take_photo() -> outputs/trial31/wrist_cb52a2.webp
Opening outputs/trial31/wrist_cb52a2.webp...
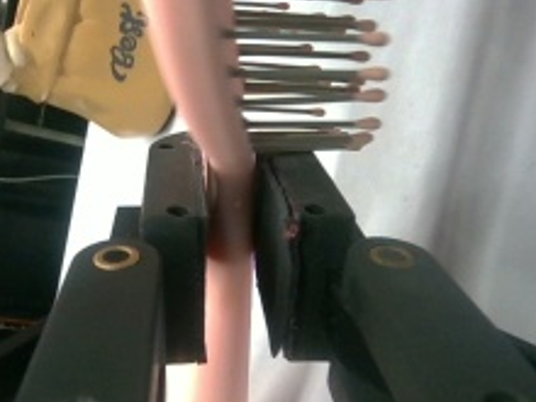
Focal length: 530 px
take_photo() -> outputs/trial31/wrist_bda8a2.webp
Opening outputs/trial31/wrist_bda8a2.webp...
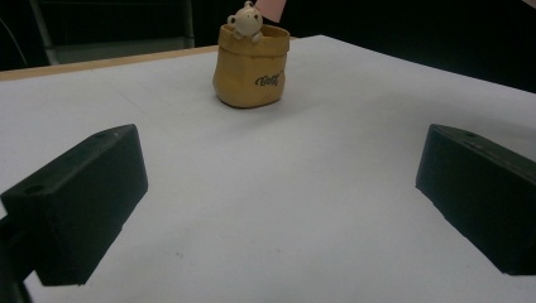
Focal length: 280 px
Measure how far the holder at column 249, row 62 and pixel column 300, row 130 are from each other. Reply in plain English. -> Close to 3.4 inches.
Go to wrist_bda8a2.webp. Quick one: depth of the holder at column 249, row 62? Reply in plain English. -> Approximately 11.0 inches.
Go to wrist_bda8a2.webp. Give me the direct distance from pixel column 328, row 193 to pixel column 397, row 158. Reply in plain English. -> I'd say 3.8 inches.
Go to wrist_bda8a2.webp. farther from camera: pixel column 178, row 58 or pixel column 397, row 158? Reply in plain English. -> I'd go with pixel column 178, row 58.
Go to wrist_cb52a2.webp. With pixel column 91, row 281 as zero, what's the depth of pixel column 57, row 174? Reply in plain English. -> Depth difference is 61.5 inches.
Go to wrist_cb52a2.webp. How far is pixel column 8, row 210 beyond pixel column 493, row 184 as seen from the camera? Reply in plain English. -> Pixel column 8, row 210 is farther by 55.1 inches.
